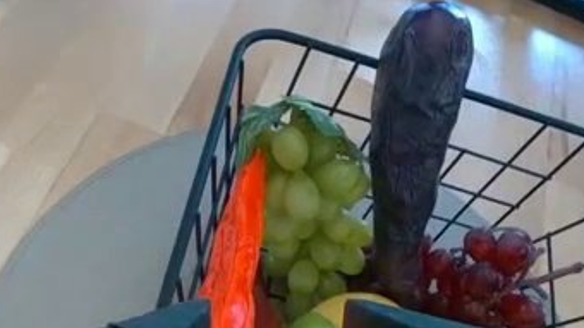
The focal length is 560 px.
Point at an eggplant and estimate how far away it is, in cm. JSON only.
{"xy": [425, 62], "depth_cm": 23.9}
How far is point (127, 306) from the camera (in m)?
0.322
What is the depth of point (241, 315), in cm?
23.7
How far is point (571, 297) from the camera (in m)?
0.400
